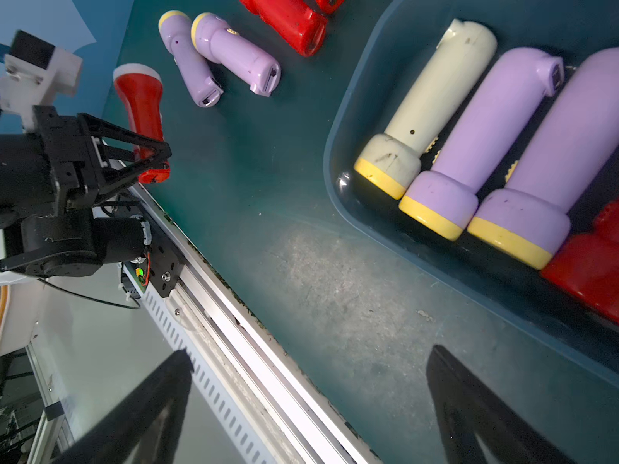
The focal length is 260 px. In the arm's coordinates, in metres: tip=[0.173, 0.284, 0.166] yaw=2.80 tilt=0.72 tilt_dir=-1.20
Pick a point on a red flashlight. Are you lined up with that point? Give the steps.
Red flashlight: pixel (299, 24)
Spot straight below the gripper: (390, 292)
Gap right in the picture ≈ -0.073 m
Gap up in the picture ≈ 0.233 m
Picture right, in the arm's axes = (cos(yaw), sin(yaw)) = (cos(2.80), sin(2.80)) = (-0.942, 0.335)
Picture up, in the arm's axes = (-sin(yaw), cos(yaw)) = (-0.335, -0.942)
Move = gap right × picture right + gap up × picture up = -0.073 × (-0.942, 0.335) + 0.233 × (-0.335, -0.942) = (-0.009, -0.244) m
Goal = tip + move = (0.173, 0.284) + (-0.009, -0.244) = (0.164, 0.040) m
Length of the move = √((-0.009)² + (-0.244)²) = 0.244 m
Lined up (within 0.02 m)? 0.244 ≥ 0.02, so no
